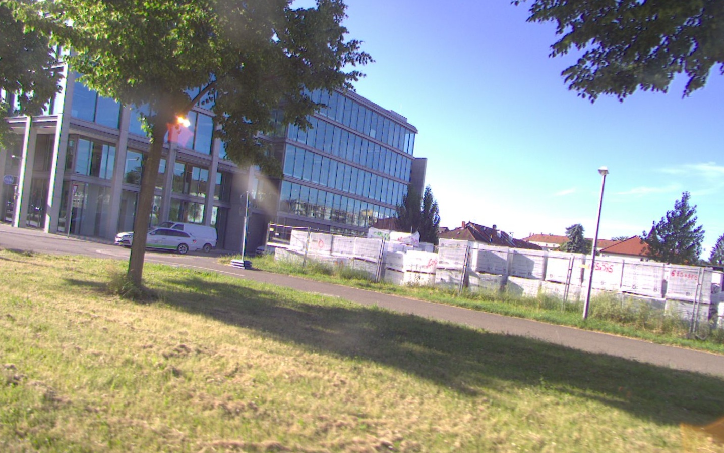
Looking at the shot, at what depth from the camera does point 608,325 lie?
13.7m

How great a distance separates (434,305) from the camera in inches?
594

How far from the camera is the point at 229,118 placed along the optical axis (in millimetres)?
9318

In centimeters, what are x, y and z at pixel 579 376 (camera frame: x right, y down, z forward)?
(335, 222, 748)

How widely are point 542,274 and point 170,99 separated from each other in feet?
44.7

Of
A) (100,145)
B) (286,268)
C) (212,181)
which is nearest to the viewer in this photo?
(286,268)

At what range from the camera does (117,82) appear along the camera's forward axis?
7.52m

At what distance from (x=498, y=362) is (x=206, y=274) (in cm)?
1009

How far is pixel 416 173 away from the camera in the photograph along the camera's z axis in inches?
2762

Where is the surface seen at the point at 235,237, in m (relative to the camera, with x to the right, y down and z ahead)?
(-11.54, 0.99, 45.67)

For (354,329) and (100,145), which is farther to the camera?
(100,145)

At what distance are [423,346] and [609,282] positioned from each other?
1080 centimetres

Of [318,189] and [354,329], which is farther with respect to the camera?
[318,189]

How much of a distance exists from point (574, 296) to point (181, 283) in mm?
12028

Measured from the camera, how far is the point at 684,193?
2801 cm

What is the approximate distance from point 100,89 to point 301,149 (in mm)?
42176

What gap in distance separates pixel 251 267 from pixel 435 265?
293 inches

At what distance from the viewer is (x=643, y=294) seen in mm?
15713

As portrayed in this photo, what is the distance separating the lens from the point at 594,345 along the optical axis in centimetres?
1106

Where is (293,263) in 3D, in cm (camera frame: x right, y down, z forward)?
(-299, 156, 2184)

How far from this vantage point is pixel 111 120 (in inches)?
1410

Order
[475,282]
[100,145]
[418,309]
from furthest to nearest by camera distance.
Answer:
[100,145], [475,282], [418,309]

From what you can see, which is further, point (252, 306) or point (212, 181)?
point (212, 181)
